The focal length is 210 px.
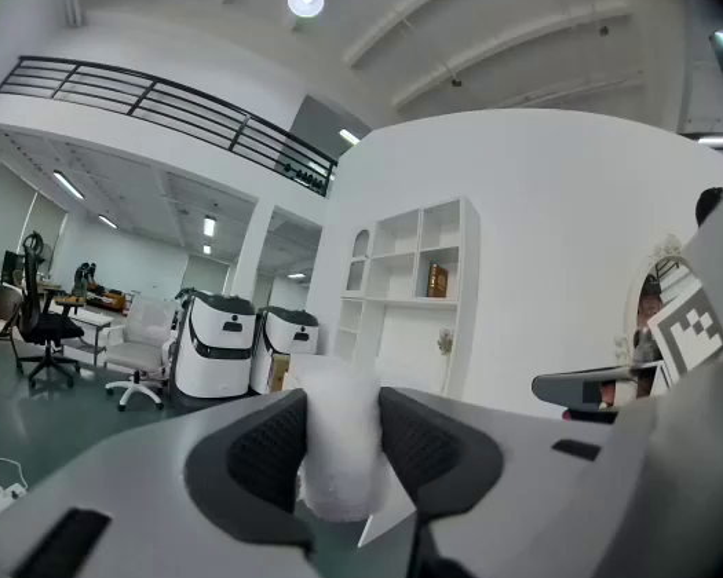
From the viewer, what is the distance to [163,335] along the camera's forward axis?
4.570 feet

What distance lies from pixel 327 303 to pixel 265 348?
88.1 centimetres

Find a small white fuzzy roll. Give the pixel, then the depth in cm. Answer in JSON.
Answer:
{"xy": [340, 449], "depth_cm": 9.2}

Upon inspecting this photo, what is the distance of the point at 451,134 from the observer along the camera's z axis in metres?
1.544

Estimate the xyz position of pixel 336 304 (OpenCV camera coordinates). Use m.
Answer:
(-0.267, 0.172, 2.230)

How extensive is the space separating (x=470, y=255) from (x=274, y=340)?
66.74 inches

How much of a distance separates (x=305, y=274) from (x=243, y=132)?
455.8 centimetres

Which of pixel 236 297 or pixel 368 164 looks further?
pixel 368 164

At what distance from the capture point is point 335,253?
2510 mm

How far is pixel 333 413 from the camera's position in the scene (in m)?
0.098

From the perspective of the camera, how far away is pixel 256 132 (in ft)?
7.825

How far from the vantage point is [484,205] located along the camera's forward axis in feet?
4.064

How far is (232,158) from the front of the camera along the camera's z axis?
206.0 centimetres

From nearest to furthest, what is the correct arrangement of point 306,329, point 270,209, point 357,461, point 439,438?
point 439,438 → point 357,461 → point 306,329 → point 270,209

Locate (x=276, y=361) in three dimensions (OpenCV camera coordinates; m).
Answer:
(-0.652, 0.564, 1.473)

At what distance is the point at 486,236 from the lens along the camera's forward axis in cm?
119.2

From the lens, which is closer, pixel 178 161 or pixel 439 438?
pixel 439 438

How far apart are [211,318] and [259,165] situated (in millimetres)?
2102
